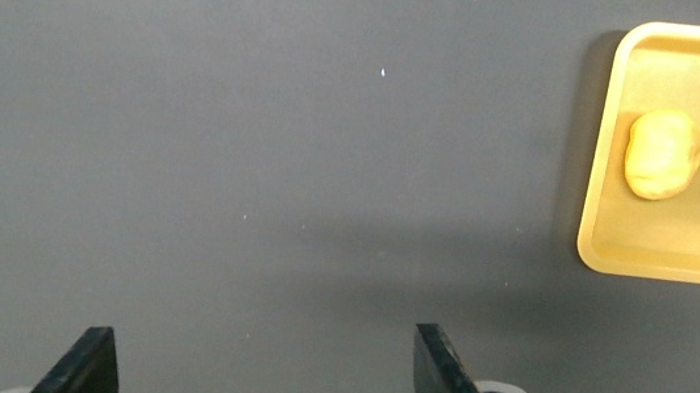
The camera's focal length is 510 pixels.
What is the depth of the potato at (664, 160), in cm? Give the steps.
True span ≈ 8.9 cm
Edge pixels: (664, 109), (664, 197)
Apparent span = 197 - 109 = 88 px
Depth = focal length · true span / apparent span = 510 · 8.9 / 88 = 51.6 cm
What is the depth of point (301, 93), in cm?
55.4
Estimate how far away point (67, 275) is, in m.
0.60
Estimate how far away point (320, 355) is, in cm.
60.2
